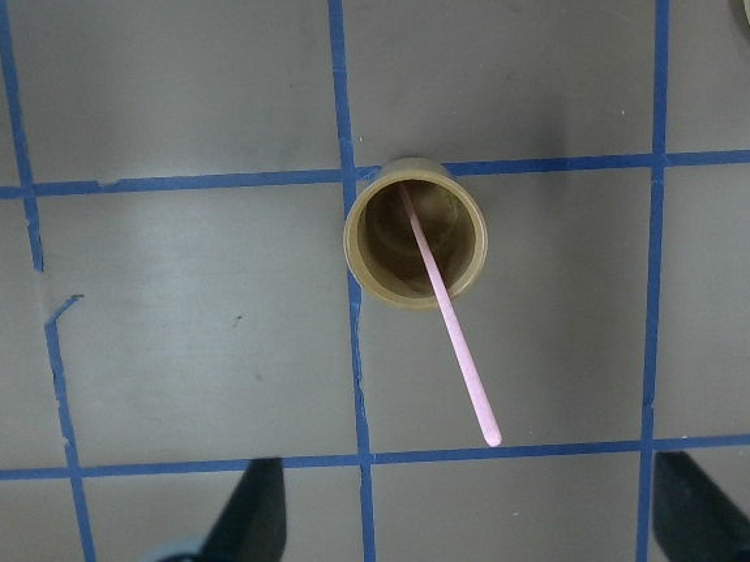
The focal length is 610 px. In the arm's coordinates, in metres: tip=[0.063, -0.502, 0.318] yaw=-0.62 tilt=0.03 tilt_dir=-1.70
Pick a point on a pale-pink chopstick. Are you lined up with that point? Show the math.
Pale-pink chopstick: pixel (479, 399)
Spot straight below the gripper: (435, 299)
Gap right in the image ≈ 0.016 m
Gap up in the image ≈ -0.027 m
Image right, in the arm's axes = (cos(yaw), sin(yaw)) = (cos(-0.62), sin(-0.62)) = (0.814, -0.581)
Image up, in the arm's axes = (-sin(yaw), cos(yaw)) = (0.581, 0.814)
Move = gap right × image right + gap up × image up = 0.016 × (0.814, -0.581) + (-0.027) × (0.581, 0.814) = (-0.003, -0.031) m
Target = tip + move = (0.063, -0.502) + (-0.003, -0.031) = (0.060, -0.533) m
Length of the move = √((-0.003)² + (-0.031)²) = 0.031 m
Lined up (within 0.02 m)? 0.031 ≥ 0.02, so no
